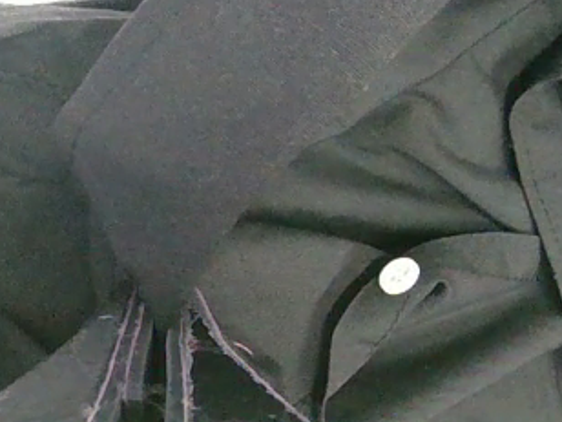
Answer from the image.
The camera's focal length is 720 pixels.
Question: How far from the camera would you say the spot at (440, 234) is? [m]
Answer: ~0.232 metres

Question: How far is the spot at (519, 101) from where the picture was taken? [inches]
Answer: ~9.2 inches

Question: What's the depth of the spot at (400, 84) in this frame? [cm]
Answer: ~23.2 centimetres

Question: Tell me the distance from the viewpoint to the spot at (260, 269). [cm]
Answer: ~22.4 centimetres

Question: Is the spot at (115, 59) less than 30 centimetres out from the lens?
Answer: Yep

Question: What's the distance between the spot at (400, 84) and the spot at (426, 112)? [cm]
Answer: ~1.2 centimetres

